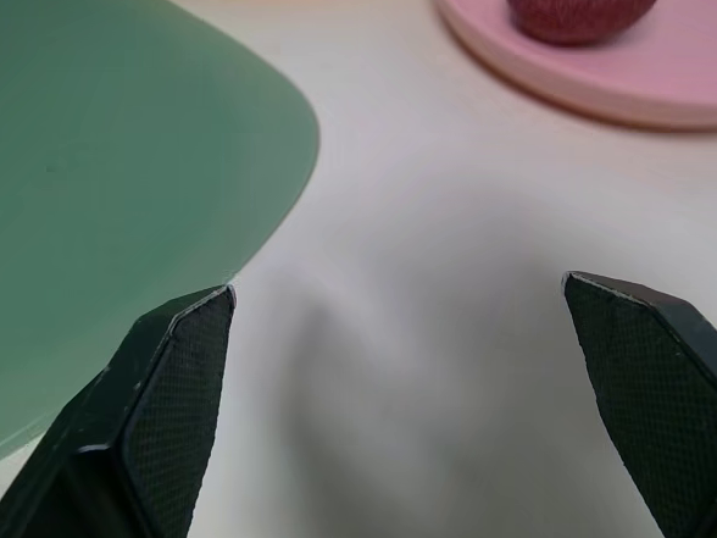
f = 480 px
Seen from the camera, the point at (412, 439) lies at a depth of 13 cm.
The distance from the camera to the point at (450, 233) is 17 cm.
The point at (292, 497) lies at roughly 12 cm from the camera.
Straight-line distance, the point at (292, 497) to the point at (490, 48): 19 cm.
Of the point at (139, 332) and the point at (337, 5), the more distant from the viewpoint is the point at (337, 5).
The depth of the point at (490, 48) is 20 cm.
From the viewpoint of this photo, the point at (406, 422) is 13 cm away.
